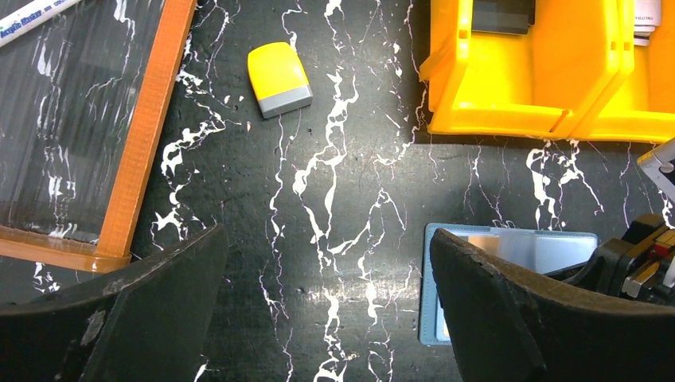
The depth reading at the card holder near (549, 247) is 12.0 inches.
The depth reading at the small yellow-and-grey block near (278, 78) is 10.6 inches.
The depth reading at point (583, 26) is 10.2 inches.
